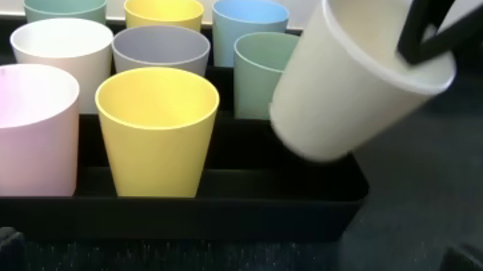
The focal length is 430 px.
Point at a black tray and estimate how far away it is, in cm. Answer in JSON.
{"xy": [262, 204], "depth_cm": 26.6}
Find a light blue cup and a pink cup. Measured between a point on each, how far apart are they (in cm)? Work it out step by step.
Light blue cup: at (250, 11), depth ≈ 44.8 cm
Pink cup: at (10, 107), depth ≈ 28.6 cm
Gap across the image ≈ 20.5 cm
Depth gap = 44.8 - 28.6 = 16.2 cm
Total distance = √(gap across the image² + depth gap²) = √(20.5² + 16.2²) = 26.1 cm
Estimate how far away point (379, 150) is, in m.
0.391
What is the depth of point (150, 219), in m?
0.271
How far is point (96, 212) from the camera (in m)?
0.265
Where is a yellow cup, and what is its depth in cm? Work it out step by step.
Location: (158, 102)
Edges: (155, 195), (158, 66)
Size in the image = √((158 - 155)² + (195 - 66)²) = 129 px
Actual size ≈ 8.4 cm
Depth = focal length · actual size / size in the image = 430 · 8.4 / 129 = 28.0 cm
